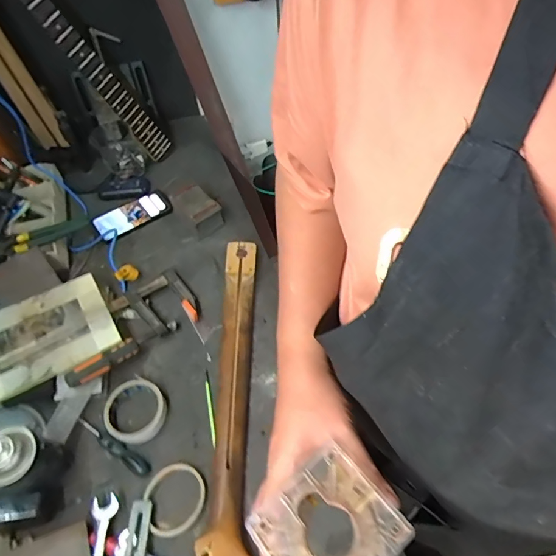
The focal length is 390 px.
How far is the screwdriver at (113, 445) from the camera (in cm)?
57.8
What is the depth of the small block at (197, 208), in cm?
82.5
